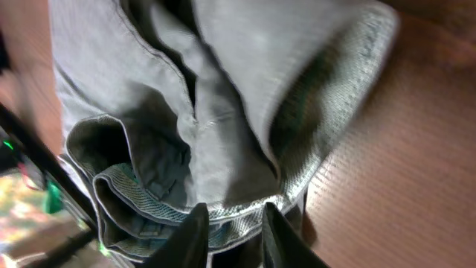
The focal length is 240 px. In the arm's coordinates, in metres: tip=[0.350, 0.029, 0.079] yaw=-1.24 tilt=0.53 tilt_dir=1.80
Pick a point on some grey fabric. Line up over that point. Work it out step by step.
Grey fabric: at (225, 148)
Spot straight below the gripper: (262, 189)
Offset right in the image ≈ -0.019 m
Offset up in the image ≈ 0.018 m
Image right, in the arm's axes = (cos(yaw), sin(yaw)) = (cos(-1.24), sin(-1.24)) = (0.325, -0.946)
Image up, in the arm's axes = (-sin(yaw), cos(yaw)) = (0.946, 0.325)
Move = offset right * image right + offset up * image up = -0.019 * (0.325, -0.946) + 0.018 * (0.946, 0.325) = (0.011, 0.024) m
Target = tip + move = (0.350, 0.029) + (0.011, 0.024) = (0.361, 0.053) m
Distance to move = sqrt(0.011^2 + 0.024^2) = 0.026 m
Lined up before the move (within 0.02 m)? 0.026 >= 0.02, so no
